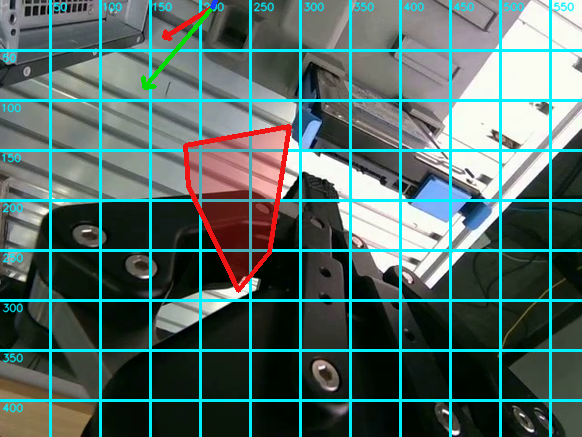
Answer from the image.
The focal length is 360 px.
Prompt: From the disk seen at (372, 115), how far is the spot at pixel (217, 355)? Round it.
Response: 19 cm.

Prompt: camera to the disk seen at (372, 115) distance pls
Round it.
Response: 22 cm.

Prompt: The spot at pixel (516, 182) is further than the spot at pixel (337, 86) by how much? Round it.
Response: 12 cm.

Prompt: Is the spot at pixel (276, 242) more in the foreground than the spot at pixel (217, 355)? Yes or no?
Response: No.

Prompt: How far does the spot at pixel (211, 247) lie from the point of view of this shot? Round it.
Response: 10 cm.

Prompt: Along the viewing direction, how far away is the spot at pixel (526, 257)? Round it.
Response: 139 cm.

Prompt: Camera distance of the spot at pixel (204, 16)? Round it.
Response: 30 cm.

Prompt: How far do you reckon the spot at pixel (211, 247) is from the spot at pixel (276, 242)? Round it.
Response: 2 cm.

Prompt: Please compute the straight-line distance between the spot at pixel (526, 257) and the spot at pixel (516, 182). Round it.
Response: 125 cm.

